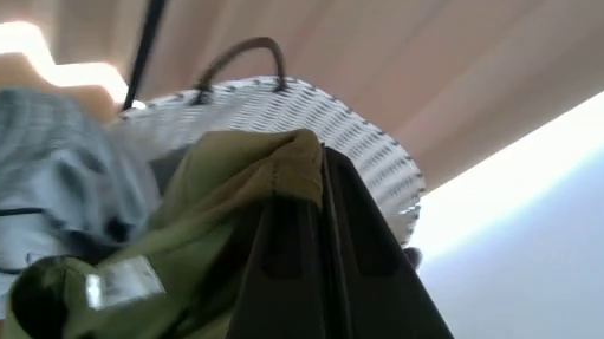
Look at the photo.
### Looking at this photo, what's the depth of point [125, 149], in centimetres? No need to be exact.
34 centimetres.

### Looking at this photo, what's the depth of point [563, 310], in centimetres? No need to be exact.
62 centimetres.

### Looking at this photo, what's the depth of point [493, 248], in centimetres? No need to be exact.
76 centimetres.

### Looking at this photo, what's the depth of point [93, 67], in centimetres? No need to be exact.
83 centimetres.

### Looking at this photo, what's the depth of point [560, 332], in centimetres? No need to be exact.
61 centimetres.

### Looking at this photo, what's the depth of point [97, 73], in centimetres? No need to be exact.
83 centimetres.

